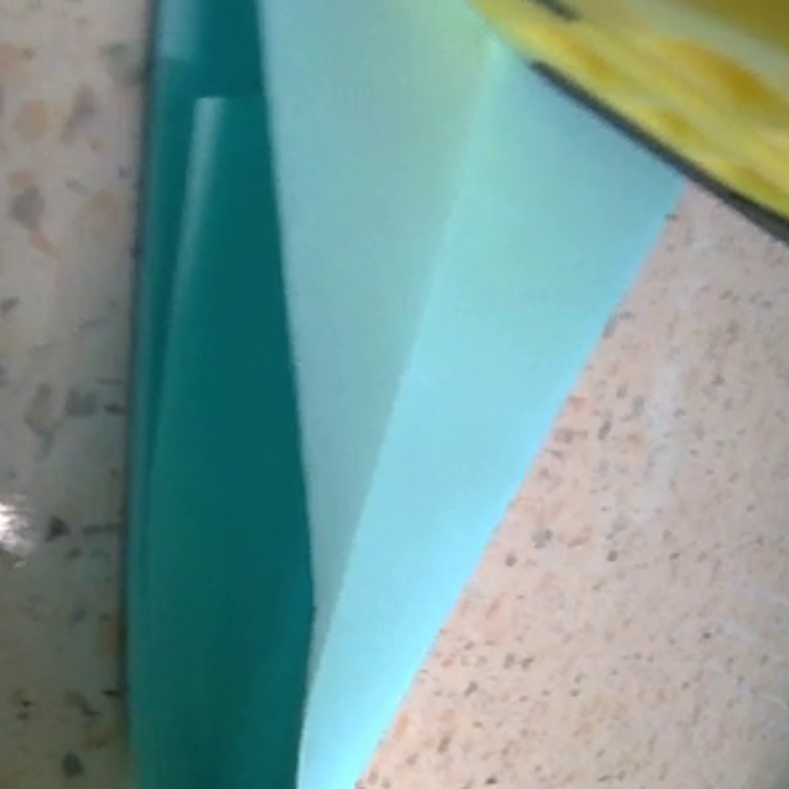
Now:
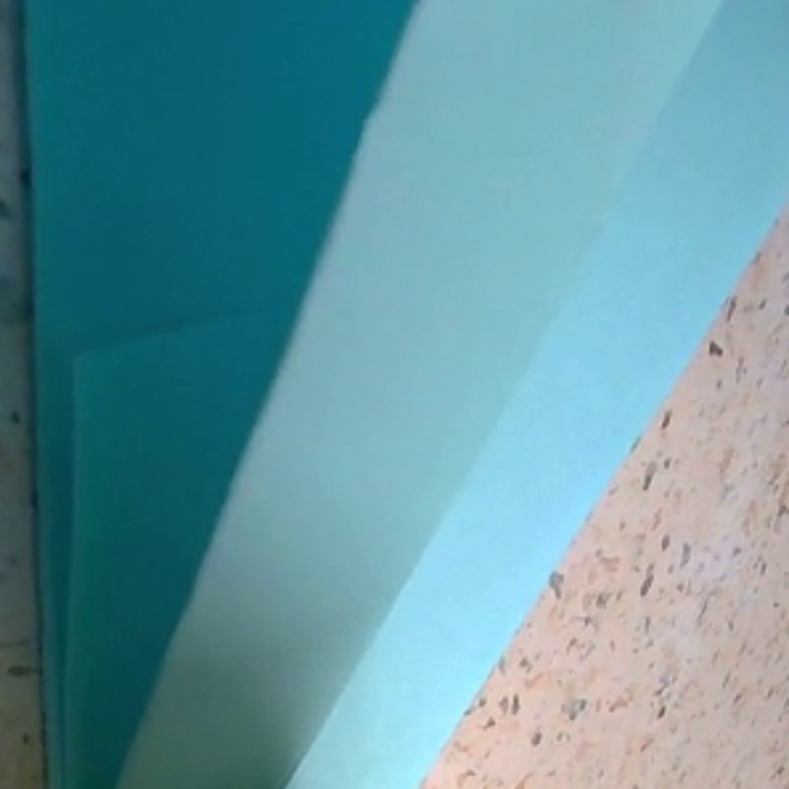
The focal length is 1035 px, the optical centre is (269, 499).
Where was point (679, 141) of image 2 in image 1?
hidden
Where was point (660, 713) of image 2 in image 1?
[610, 557]
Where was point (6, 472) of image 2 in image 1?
[114, 222]
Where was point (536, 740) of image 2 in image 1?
[509, 561]
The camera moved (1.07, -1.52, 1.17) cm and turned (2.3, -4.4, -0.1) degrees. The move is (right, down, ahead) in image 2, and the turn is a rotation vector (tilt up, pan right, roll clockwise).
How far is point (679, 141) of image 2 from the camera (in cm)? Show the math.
Same point in image 1: hidden, so can't triangulate
Depth by eye: about 10.4 cm
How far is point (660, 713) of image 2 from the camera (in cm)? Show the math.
Same point in image 1: (610, 557)
Lens distortion: small
Without the rotation = (610, 557) rotated by (-2.3, 4.4, 0.1) degrees = (702, 602)
Shift in y = 602 - 713 = -111 px
Pixels from centre = 602 - 499 = 103 px
Depth = (focal length * move down - pixels from centre * move ahead) / shift = (1035 * (-1.52) - 103 * 1.17) / (-111) = (-1573.2 - 120.51) / (-111) = -1693.71 / (-111) = 15.3 cm
